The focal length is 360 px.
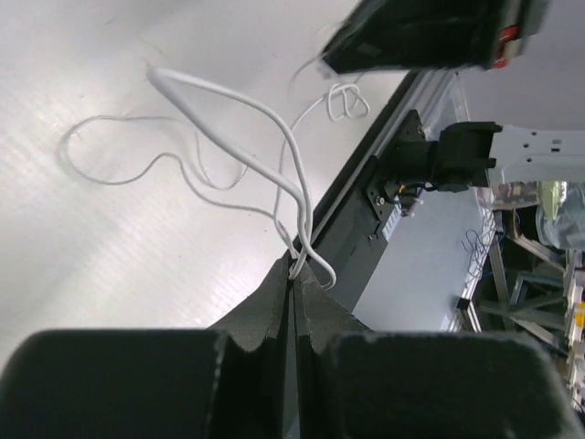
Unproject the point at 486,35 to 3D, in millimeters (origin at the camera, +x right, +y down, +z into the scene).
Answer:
(98, -97, 181)

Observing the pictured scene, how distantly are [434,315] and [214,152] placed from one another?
61.7 centimetres

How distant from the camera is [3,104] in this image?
215mm

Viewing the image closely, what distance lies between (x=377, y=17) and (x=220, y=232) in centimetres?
22.5

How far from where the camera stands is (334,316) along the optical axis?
8.5cm

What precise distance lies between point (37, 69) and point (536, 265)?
170.68 inches

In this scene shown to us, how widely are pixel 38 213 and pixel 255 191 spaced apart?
18.8cm

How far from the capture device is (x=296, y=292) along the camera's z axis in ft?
0.347

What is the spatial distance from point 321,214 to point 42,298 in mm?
301

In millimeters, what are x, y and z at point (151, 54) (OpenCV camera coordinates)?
(-112, -133, 277)

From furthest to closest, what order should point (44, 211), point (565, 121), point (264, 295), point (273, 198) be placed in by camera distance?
point (565, 121) → point (273, 198) → point (44, 211) → point (264, 295)

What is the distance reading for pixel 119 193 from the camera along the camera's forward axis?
27.0 cm

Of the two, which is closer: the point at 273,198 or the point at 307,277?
the point at 307,277

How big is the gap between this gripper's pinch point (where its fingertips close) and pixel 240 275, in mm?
225

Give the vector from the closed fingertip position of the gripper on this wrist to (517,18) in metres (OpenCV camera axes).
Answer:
(0.111, -0.118, 0.024)

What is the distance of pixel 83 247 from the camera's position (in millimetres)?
255

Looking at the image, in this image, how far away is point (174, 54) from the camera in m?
0.290

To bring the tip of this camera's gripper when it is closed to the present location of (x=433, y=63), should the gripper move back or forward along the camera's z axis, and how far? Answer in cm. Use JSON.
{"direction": "forward", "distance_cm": 4.9}

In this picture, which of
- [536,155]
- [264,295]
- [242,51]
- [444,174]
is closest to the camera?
[264,295]

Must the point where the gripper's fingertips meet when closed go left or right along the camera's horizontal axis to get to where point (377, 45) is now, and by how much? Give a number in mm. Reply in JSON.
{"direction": "right", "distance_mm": 47}

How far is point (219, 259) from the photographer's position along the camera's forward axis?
0.344m

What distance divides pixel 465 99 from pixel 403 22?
66.9 centimetres

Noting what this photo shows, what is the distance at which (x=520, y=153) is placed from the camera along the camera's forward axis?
16.89 inches

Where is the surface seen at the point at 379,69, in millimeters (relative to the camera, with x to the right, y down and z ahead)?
(48, -89, 203)

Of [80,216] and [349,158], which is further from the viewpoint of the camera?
[349,158]

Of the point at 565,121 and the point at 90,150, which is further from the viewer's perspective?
the point at 565,121

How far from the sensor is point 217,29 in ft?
1.038
